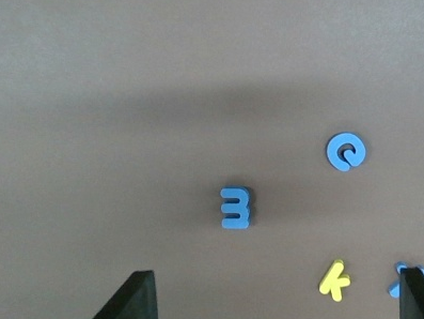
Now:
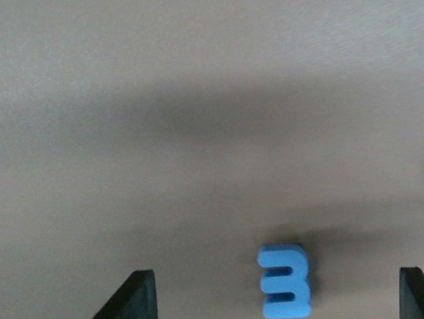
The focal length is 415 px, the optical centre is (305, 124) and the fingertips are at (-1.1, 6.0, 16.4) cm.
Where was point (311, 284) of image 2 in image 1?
[250, 209]
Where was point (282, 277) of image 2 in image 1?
[234, 204]
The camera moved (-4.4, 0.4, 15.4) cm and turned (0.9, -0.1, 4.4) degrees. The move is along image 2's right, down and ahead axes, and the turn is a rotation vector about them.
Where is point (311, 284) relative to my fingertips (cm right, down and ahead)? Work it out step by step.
Same point in image 1: (250, 209)
Lens distortion: small
With the camera's turn undone = (250, 209) rotated by (-0.9, 0.1, -4.4) degrees = (258, 220)
Parallax in y = 220 - 284 = -64 px
Pixels from centre = 220 - 124 = 96 px
Depth = (focal length * move down - pixels from centre * move ahead) / parallax = (415 * 0.4 - 96 * 15.4) / (-64) = (166 - 1478.4) / (-64) = -1312.4 / (-64) = 20.5 cm
Right of the camera = (x - centre x) * depth / focal length = (311 - 305) * 20.5 / 415 = 0.3 cm
Down from the camera = (y - centre y) * depth / focal length = (284 - 124) * 20.5 / 415 = 7.9 cm
Offset = (right, down, depth) - fingertips = (0.3, 7.9, 20.5) - (-1.1, 6.0, 16.4) = (1.4, 1.9, 4.1) cm
Between the fingers? no
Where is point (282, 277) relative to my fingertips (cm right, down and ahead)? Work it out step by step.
Same point in image 1: (234, 204)
Lens distortion: small
With the camera's turn undone = (234, 204) rotated by (-0.9, 0.1, -4.4) degrees = (241, 216)
Parallax in y = 216 - 277 = -61 px
Pixels from centre = 216 - 124 = 92 px
Depth = (focal length * move down - pixels from centre * move ahead) / parallax = (415 * 0.4 - 92 * 15.4) / (-61) = (166 - 1416.8) / (-61) = -1250.8 / (-61) = 20.5 cm
Right of the camera = (x - centre x) * depth / focal length = (282 - 305) * 20.5 / 415 = -1.1 cm
Down from the camera = (y - centre y) * depth / focal length = (277 - 124) * 20.5 / 415 = 7.6 cm
Offset = (right, down, depth) - fingertips = (-1.1, 7.6, 20.5) - (-1.1, 6.0, 16.4) = (0.0, 1.6, 4.1) cm
Between the fingers? no
